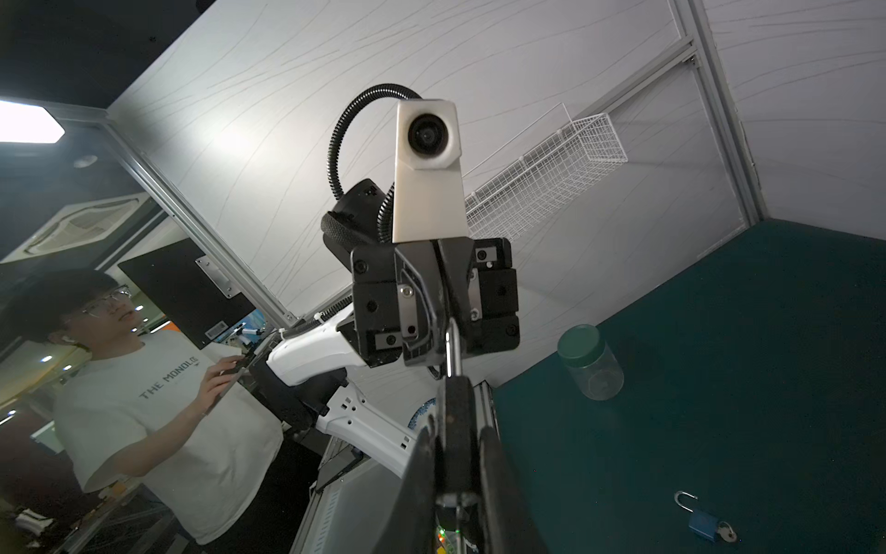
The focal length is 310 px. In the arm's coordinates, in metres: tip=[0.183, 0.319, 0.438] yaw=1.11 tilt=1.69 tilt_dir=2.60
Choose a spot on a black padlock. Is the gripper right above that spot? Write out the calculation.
Black padlock: at (455, 432)
Spot straight below the gripper: (456, 445)
Gap right in the picture: about 0.005 m
Gap up in the picture: about -0.005 m (measured parallel to the ground, though from here the point appears above the landing spot)
Picture right, in the arm's axes = (cos(yaw), sin(yaw)) = (cos(1.11), sin(1.11)) = (0.445, 0.896)
Picture up, in the arm's axes = (-sin(yaw), cos(yaw)) = (-0.896, 0.445)
Move = gap right * picture right + gap up * picture up = 0.005 * (0.445, 0.896) + (-0.005) * (-0.896, 0.445) = (0.007, 0.002) m
Goal = tip + move = (0.183, 0.319) + (0.007, 0.002) = (0.190, 0.321) m
Length of the move = sqrt(0.007^2 + 0.002^2) = 0.007 m
Lined up (within 0.02 m)? 0.007 < 0.02, so yes
